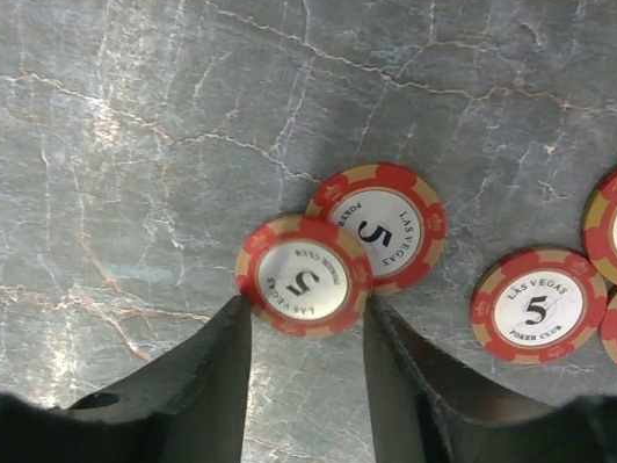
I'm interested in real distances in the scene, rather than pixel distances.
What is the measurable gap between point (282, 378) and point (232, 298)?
0.135 feet

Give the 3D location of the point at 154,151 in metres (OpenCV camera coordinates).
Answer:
(-0.041, -0.021, 0.136)

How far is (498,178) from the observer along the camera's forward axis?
136 mm

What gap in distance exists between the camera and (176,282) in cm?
15.1

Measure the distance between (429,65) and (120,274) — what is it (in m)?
0.10

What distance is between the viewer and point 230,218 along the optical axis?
0.14 meters

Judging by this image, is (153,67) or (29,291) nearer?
(153,67)

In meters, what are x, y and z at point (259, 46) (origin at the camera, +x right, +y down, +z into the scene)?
(-0.012, -0.045, 0.125)

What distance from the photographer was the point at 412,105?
12.9 centimetres

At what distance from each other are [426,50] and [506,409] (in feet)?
0.29

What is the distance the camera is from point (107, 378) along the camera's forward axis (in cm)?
16.7

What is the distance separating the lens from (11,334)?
16.1cm

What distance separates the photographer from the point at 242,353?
0.394 feet

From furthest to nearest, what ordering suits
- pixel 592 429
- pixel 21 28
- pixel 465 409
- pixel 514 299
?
1. pixel 514 299
2. pixel 21 28
3. pixel 465 409
4. pixel 592 429

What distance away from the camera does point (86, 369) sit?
0.543 feet

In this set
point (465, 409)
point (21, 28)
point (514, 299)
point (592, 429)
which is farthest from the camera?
point (514, 299)

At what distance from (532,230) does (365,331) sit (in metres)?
0.06

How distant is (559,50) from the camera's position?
0.12m

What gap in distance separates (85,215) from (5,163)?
0.081 feet

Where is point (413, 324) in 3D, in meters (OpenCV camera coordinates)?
(0.033, 0.029, 0.155)

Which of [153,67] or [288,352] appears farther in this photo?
[288,352]

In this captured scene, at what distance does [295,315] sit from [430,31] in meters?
0.08

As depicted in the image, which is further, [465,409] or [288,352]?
[288,352]
